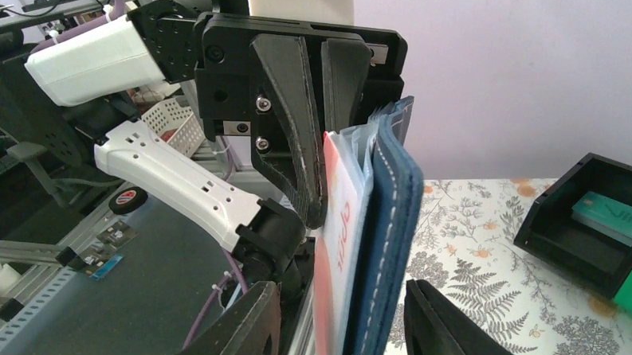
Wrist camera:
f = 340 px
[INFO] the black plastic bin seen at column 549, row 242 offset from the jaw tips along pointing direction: 29.3 centimeters
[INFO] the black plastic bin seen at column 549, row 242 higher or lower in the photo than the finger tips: Higher
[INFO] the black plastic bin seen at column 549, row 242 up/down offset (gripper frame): Down 19.0 centimeters
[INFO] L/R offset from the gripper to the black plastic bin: Right 25.9 centimeters
